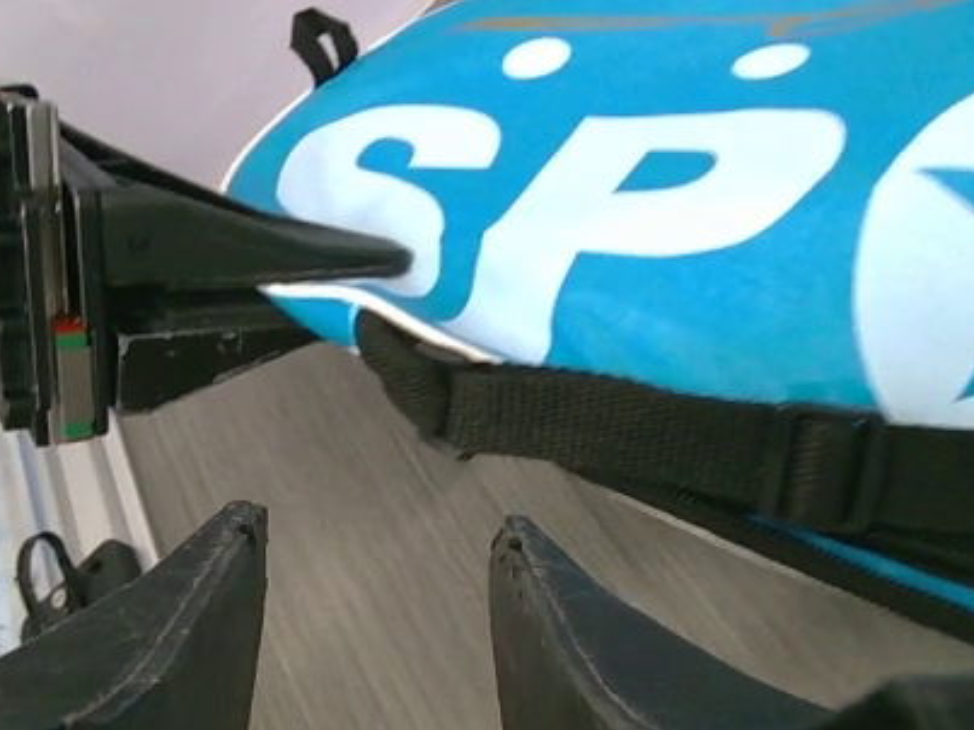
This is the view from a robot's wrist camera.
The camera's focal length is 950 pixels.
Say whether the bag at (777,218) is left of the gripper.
No
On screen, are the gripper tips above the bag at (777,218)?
No
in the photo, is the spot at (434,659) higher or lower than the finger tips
Lower
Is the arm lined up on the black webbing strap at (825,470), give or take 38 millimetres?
No
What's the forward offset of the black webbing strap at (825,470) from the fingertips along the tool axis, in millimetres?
17 millimetres
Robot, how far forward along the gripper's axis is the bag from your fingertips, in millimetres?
78 millimetres
